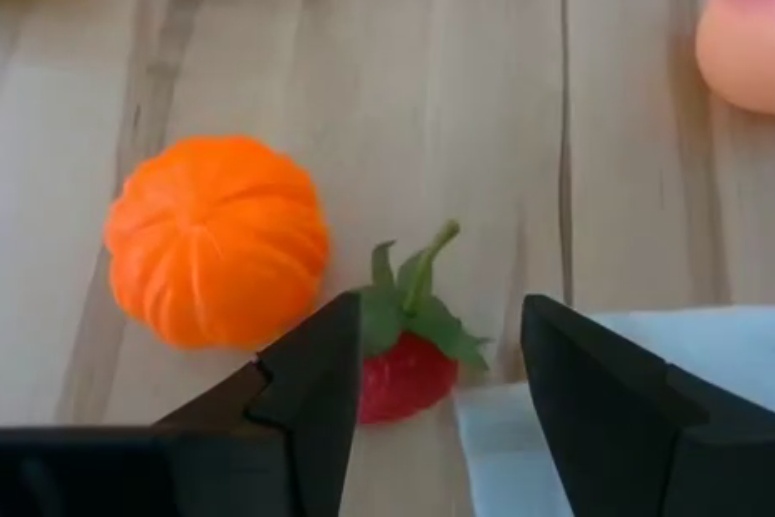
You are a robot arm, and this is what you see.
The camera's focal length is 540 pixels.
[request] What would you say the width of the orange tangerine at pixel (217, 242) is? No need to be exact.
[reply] About 5cm
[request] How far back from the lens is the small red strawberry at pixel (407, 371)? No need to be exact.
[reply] About 13cm
